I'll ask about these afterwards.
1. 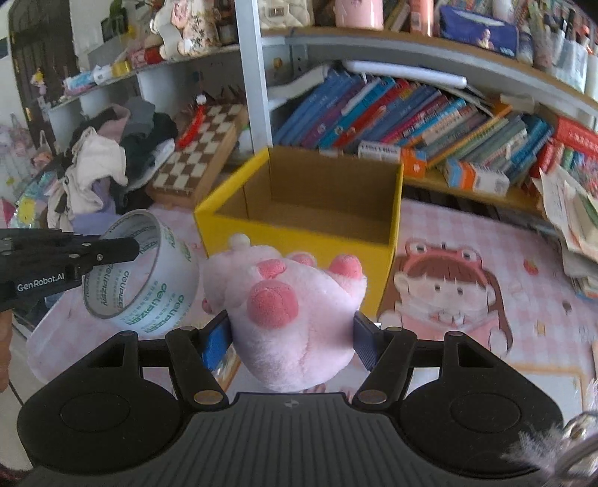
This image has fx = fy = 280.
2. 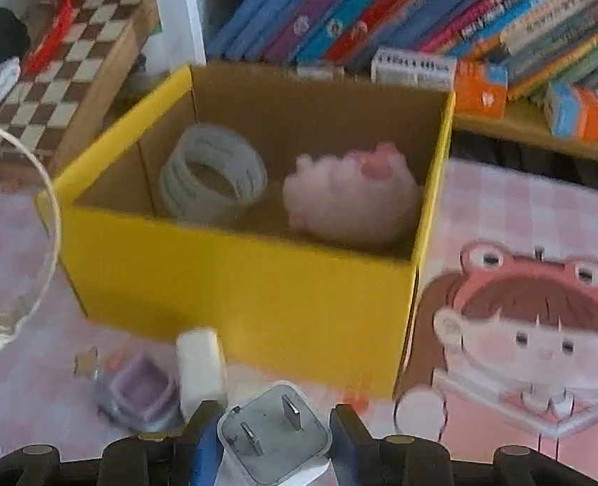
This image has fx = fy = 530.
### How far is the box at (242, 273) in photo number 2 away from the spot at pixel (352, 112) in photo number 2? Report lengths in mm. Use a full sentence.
The box at (242, 273) in photo number 2 and the spot at pixel (352, 112) in photo number 2 are 208 millimetres apart.

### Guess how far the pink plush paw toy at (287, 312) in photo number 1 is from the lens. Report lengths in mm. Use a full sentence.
The depth of the pink plush paw toy at (287, 312) in photo number 1 is 105 millimetres.

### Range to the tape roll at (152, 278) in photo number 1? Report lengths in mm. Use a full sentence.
The image puts the tape roll at (152, 278) in photo number 1 at a depth of 143 millimetres.

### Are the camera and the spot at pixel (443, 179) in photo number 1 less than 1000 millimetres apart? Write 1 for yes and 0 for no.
1

